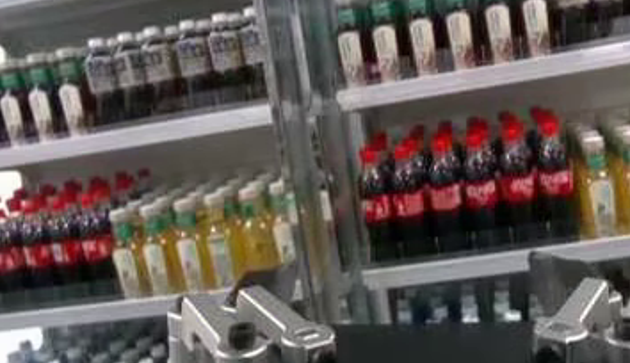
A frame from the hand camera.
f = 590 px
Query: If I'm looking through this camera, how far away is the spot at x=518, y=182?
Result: Approximately 1.093 metres.
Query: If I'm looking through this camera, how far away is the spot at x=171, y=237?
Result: Approximately 1.320 metres.
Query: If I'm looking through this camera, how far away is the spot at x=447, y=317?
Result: Approximately 1.271 metres.
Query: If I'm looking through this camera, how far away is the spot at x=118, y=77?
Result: Approximately 1.337 metres.
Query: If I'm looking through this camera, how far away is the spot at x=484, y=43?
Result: Approximately 1.128 metres.
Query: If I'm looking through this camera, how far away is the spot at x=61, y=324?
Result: Approximately 1.395 metres.
